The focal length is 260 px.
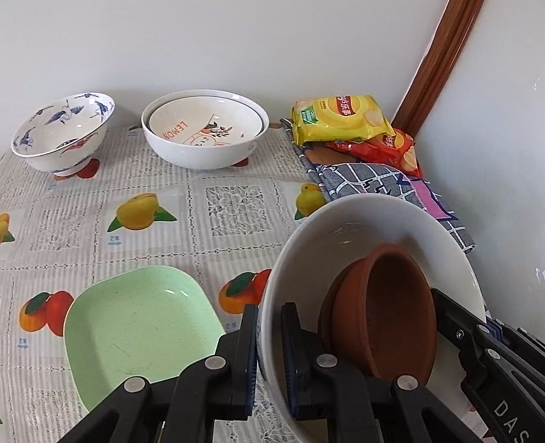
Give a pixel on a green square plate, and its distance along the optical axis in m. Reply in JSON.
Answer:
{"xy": [132, 328], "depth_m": 0.207}

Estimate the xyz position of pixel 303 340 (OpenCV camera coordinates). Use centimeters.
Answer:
(1.1, 4.2, 8.6)

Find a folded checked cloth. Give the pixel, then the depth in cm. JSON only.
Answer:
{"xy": [384, 183], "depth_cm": 40.3}

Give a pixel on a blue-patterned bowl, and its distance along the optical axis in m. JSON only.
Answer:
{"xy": [64, 131], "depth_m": 0.333}

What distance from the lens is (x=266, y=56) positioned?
0.432 metres

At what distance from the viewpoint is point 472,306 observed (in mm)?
107

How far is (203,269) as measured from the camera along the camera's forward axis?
0.920 ft

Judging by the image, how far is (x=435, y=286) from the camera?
0.128 metres

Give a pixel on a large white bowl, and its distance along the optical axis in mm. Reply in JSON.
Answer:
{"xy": [363, 225], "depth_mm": 127}

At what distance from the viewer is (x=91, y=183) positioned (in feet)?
1.043

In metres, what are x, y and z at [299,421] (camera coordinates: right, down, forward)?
(0.009, 0.064, 0.066)

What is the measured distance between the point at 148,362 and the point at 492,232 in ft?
2.205

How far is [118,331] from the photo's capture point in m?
0.200

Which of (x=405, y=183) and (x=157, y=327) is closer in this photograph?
(x=157, y=327)

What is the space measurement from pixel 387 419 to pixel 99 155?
479mm

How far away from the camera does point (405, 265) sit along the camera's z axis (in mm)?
118

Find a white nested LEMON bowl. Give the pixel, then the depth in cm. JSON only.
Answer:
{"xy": [205, 136], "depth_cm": 41.8}

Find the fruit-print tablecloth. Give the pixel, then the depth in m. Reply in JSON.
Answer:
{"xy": [60, 225], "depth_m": 0.261}

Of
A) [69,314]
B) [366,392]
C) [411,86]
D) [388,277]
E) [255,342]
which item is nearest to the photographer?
[366,392]

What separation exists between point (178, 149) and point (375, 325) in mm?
295

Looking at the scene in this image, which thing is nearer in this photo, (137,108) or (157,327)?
(157,327)

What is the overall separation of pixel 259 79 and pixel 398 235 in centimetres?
45.3

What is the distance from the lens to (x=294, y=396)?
0.211ft
